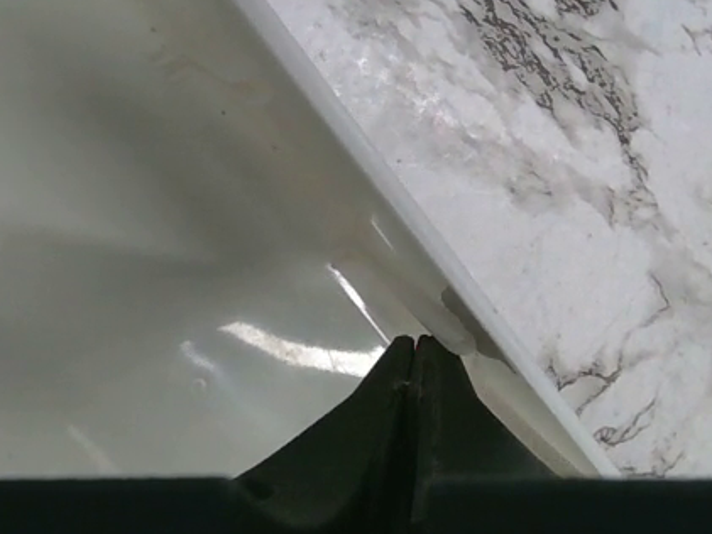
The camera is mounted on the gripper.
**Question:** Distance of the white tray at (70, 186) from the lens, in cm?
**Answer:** Approx. 15.2 cm

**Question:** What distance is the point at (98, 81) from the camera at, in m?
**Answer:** Approx. 0.148 m

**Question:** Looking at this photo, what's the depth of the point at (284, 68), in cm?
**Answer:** Approx. 16.0 cm

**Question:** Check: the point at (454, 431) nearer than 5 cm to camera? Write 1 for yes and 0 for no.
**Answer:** 0

